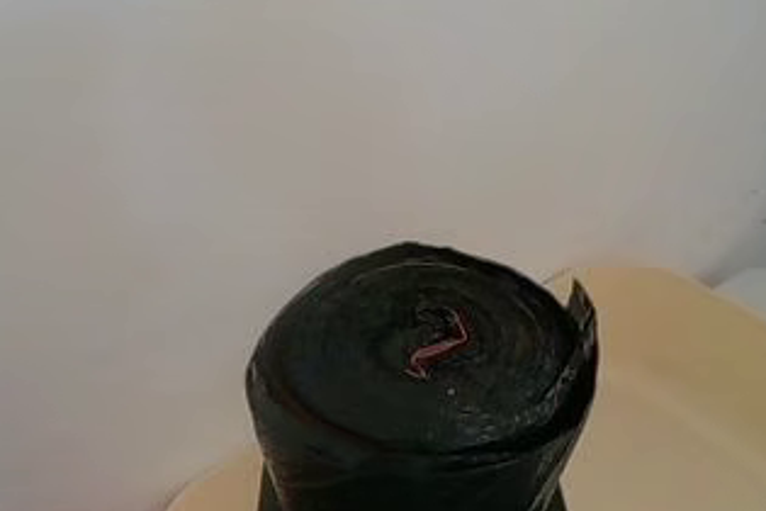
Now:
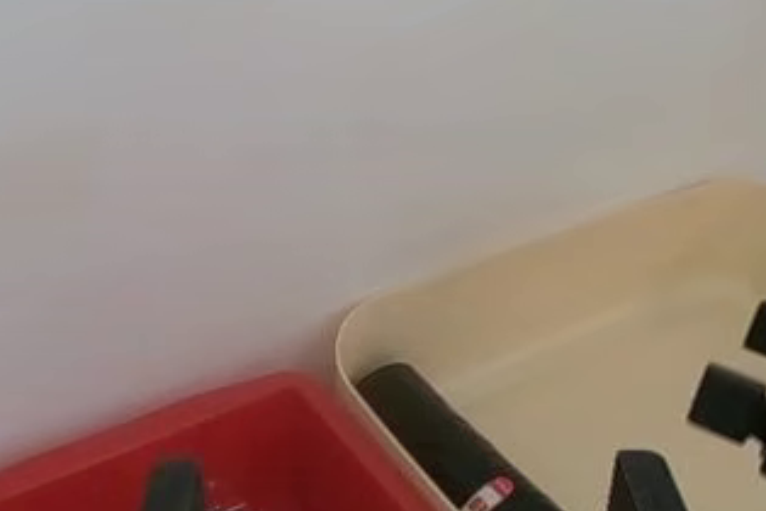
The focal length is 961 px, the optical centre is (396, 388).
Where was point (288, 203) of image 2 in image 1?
[61, 416]
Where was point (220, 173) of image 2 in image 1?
out of view
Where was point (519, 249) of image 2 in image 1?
hidden
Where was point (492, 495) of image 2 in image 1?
out of view
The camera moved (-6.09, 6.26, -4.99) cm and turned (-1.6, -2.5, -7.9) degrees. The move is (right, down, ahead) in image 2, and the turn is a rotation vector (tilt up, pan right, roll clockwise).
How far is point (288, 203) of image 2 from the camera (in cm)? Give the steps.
Match in image 1: (61, 416)
Lens distortion: small
Corrected for the turn = (61, 416) rotated by (1.6, 2.5, 7.9) degrees = (108, 346)
Parallax in x = 108 − 288 = -180 px
Pixels from centre = 108 − 396 = -288 px
Depth = (focal length × move right − pixels from centre × move ahead) ÷ parallax = (961 × (-6.09) − (-288) × (-4.99)) ÷ (-180) = (-5852.49 − 1437.12) ÷ (-180) = -7289.61 ÷ (-180) = 40.5 cm
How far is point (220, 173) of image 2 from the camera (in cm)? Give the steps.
Match in image 1: out of view, so can't triangulate
Depth by eye ≈ 37.0 cm
